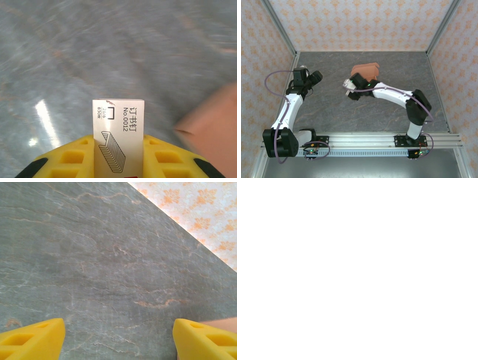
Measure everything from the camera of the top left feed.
[request] Is the small white staple box @ column 117, row 126 more distant from the camera than 3.3cm? True or false?
[reply] True
[request] Is the spot at column 202, row 95 more distant from the camera than 29cm? True or false?
[reply] False
[request] Is the spot at column 14, row 164 more distant from the camera than 15cm? True or false?
[reply] True
[request] Is the spot at column 213, row 47 more distant from the camera than 9.7cm? True or false?
[reply] True
